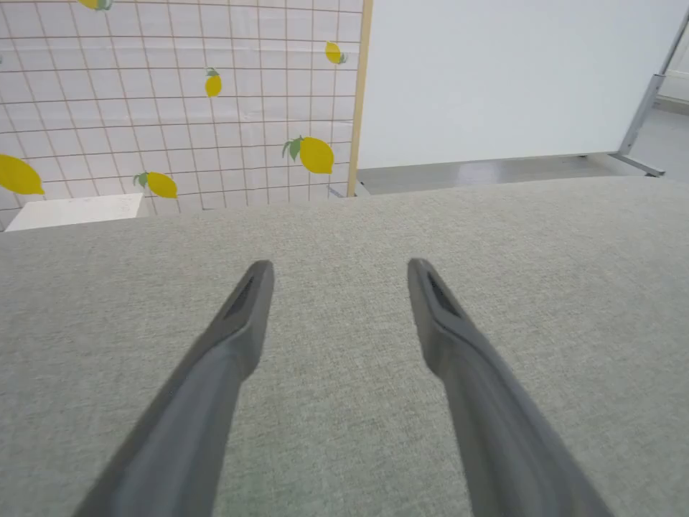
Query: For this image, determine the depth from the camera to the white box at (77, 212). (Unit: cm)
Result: 65.7 centimeters
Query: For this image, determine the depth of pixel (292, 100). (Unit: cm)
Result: 71.3 centimeters
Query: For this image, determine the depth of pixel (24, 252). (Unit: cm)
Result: 22.2 centimeters
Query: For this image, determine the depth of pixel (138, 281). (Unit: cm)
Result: 20.2 centimeters
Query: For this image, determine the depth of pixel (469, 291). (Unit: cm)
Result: 21.7 centimeters
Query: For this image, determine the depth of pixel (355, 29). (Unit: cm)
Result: 67.1 centimeters
